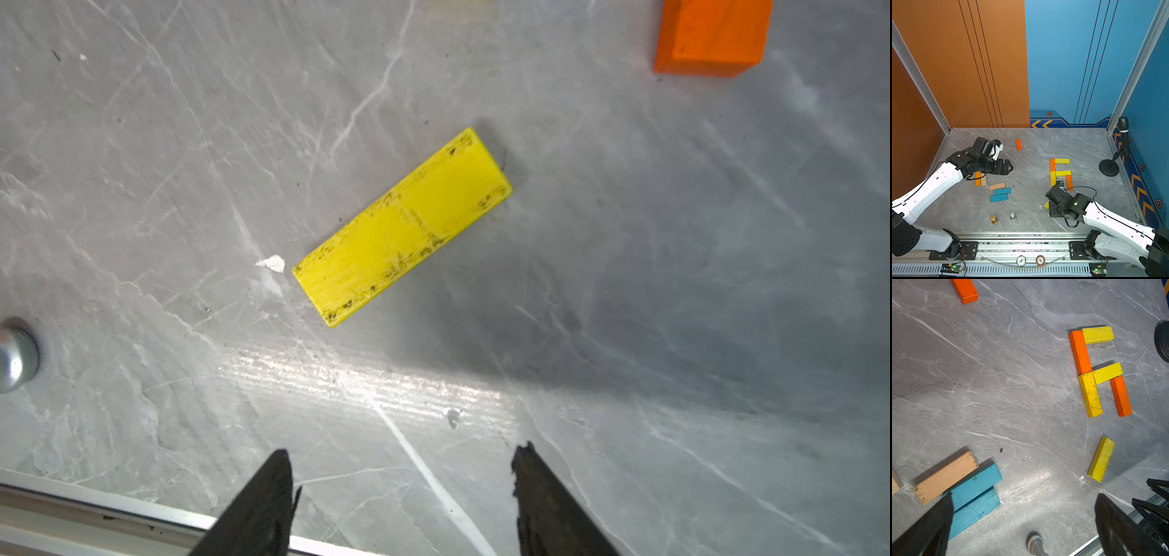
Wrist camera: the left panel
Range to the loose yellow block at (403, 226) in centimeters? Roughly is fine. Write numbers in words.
fourteen centimetres

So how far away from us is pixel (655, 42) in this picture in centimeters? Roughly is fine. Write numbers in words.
fifteen centimetres

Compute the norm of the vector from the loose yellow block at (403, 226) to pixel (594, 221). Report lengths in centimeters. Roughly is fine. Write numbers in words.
eight centimetres

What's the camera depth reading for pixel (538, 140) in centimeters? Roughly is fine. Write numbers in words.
fifteen centimetres

